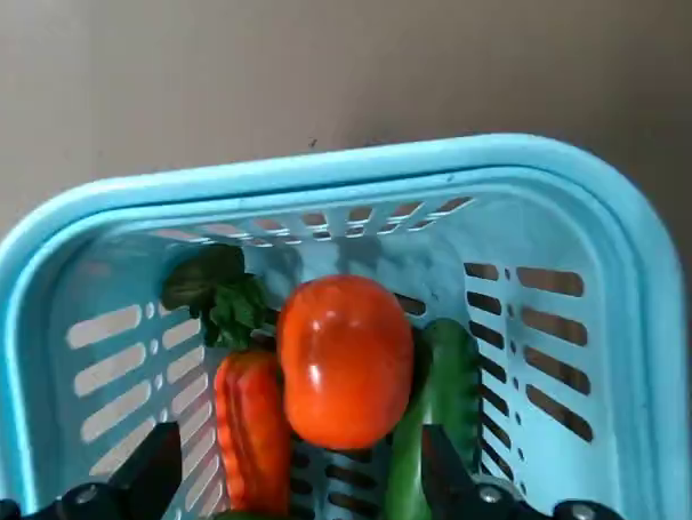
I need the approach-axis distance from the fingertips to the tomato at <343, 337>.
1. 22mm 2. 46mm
2
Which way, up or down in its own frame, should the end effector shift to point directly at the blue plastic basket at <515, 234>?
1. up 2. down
1
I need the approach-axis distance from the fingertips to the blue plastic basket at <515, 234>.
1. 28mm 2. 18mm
1
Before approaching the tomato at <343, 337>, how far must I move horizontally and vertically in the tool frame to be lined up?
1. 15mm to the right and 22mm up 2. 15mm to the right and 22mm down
1
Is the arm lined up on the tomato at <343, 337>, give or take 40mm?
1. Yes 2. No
1
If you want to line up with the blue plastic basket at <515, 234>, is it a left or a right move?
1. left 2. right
2
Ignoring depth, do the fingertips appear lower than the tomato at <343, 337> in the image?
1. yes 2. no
1
